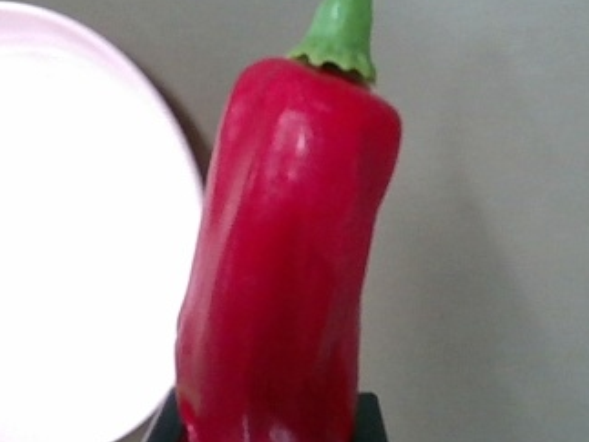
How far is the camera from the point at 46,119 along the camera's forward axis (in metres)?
0.315

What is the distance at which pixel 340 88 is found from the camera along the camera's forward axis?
0.117m

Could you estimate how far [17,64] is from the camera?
0.312 metres

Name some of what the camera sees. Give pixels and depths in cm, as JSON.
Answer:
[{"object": "red chili pepper", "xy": [285, 329], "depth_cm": 11.9}]

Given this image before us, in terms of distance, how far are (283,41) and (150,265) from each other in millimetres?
112

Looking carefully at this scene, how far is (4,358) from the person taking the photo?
13.49 inches

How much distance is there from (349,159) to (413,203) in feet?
0.542

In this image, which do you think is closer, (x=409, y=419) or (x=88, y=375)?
(x=409, y=419)

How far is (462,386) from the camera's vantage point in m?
0.282

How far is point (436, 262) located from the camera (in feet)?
0.909

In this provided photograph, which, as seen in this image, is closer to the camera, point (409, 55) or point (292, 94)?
point (292, 94)

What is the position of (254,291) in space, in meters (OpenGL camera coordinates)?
(-0.007, -0.011, -0.118)

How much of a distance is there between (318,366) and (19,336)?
25.6cm

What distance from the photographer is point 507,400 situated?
0.911 feet

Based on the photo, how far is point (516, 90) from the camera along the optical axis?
0.843ft

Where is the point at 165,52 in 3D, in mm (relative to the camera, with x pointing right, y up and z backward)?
(-55, 72, -298)

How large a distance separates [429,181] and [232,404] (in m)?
0.169

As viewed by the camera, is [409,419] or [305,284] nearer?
[305,284]
